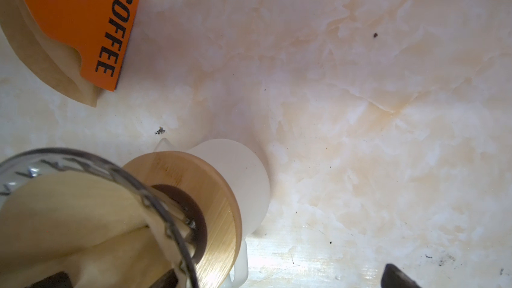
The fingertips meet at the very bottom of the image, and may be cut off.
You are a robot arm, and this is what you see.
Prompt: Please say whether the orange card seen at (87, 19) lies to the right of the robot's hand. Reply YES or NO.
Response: NO

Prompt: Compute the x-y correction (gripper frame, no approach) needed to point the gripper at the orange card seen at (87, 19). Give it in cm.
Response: 17.2 cm to the left, 11.3 cm up

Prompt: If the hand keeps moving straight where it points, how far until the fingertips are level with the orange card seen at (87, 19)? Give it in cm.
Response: 15.7 cm

